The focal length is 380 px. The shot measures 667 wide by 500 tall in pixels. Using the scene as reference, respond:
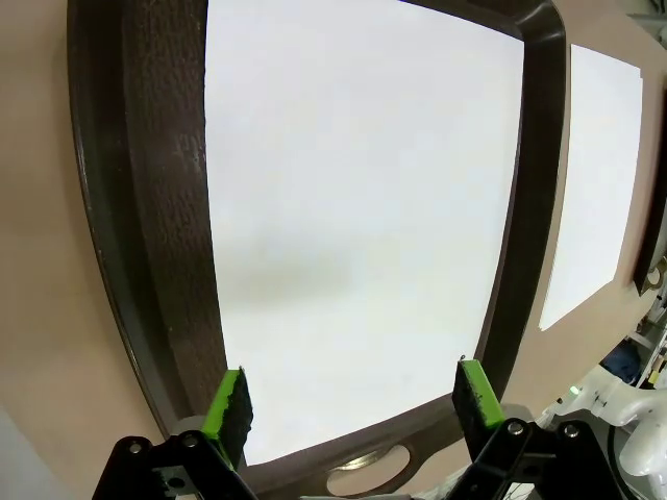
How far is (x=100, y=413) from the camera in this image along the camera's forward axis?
0.583ft

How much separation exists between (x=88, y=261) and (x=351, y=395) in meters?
0.198

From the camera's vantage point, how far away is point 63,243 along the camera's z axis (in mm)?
139

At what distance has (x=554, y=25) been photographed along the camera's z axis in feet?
0.633

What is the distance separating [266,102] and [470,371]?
14.3 cm

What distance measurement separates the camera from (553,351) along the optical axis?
44.8cm

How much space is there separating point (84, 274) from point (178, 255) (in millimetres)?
48

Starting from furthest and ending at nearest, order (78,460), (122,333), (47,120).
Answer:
(78,460) → (122,333) → (47,120)

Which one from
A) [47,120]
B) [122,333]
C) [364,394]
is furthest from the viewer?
[364,394]

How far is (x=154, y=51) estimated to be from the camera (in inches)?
4.99

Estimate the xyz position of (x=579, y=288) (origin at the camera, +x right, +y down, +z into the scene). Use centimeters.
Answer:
(30.9, 2.8, 41.2)

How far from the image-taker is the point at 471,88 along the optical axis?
208 mm

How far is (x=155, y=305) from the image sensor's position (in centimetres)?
17.1

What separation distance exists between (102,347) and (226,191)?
0.345 feet

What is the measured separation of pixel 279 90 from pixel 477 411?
155 millimetres

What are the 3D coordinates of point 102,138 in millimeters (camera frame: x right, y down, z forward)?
(-96, -52, 126)

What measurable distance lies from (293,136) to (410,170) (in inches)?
2.93

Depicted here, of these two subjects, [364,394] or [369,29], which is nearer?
[369,29]

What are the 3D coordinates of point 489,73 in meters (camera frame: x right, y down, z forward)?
(0.098, -0.126, 0.210)

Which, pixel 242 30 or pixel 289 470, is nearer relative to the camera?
pixel 242 30

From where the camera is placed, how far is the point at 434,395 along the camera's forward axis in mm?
320

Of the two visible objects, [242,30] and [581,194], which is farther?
[581,194]

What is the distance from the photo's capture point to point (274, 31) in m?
0.146
